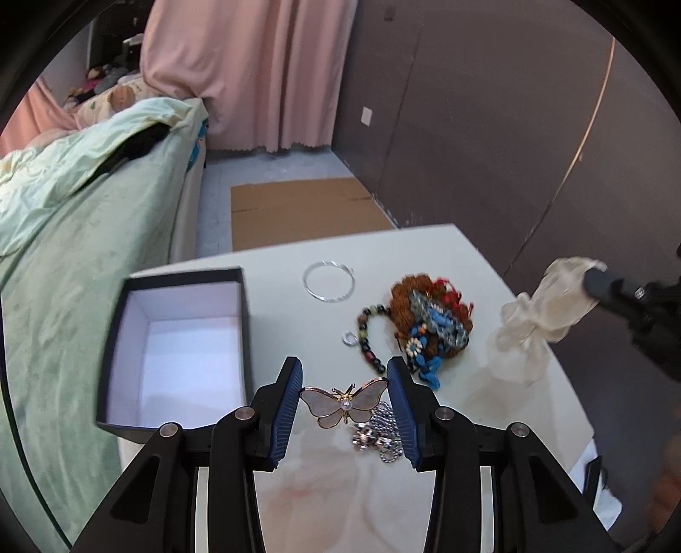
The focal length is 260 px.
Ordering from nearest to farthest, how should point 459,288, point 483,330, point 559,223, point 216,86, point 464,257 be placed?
point 483,330 < point 459,288 < point 464,257 < point 559,223 < point 216,86

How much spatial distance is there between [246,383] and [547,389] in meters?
0.280

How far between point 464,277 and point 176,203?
58.7 centimetres

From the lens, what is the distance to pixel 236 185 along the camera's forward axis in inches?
44.47

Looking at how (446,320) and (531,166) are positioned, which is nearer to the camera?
(446,320)

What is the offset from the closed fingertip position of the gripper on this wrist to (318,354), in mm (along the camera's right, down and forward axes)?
(-19, 12, 73)

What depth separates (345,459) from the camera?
154 millimetres

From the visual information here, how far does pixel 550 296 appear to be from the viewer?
11.4 cm

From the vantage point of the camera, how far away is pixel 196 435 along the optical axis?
0.214 feet

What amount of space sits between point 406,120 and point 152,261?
0.972 metres

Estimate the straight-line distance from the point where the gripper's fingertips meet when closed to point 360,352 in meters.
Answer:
0.083

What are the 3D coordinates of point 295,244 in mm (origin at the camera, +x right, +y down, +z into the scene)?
(-52, -56, 278)

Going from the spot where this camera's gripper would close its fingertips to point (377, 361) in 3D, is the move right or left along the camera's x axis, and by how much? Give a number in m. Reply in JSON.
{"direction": "right", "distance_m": 0.027}

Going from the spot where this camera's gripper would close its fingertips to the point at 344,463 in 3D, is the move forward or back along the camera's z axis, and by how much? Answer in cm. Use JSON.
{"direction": "forward", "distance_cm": 2.2}

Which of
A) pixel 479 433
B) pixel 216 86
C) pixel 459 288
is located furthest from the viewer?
pixel 216 86

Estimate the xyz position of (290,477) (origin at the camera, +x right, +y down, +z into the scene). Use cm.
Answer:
(-3.5, 11.9, 14.0)

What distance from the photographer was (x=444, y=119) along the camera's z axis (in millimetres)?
660

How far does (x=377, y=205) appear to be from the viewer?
116.2 cm

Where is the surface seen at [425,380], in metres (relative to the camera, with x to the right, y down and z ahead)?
(0.067, 0.068, 0.196)

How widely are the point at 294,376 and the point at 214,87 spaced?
152.0cm

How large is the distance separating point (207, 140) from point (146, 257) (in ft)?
4.161

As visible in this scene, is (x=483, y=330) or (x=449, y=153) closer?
(x=483, y=330)

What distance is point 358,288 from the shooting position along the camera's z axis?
0.831 ft

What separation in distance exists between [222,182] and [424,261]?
4.010 feet

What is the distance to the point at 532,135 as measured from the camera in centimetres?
41.7

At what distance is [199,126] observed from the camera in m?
0.809

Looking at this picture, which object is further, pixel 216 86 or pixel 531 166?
pixel 216 86
